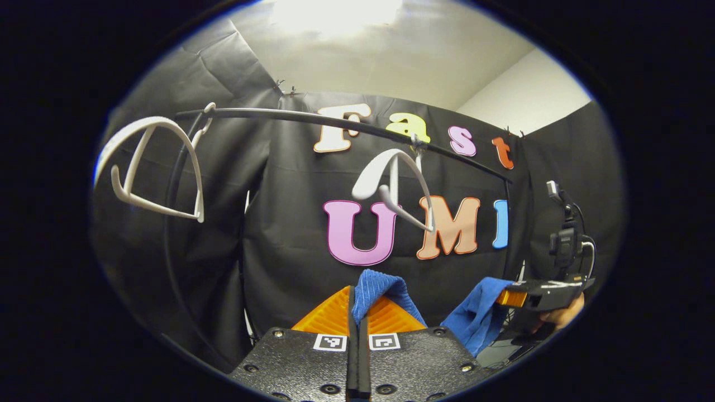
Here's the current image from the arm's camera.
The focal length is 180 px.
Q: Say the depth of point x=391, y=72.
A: 1.447 m
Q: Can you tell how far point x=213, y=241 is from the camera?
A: 0.419 m
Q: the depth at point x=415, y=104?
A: 0.853 m
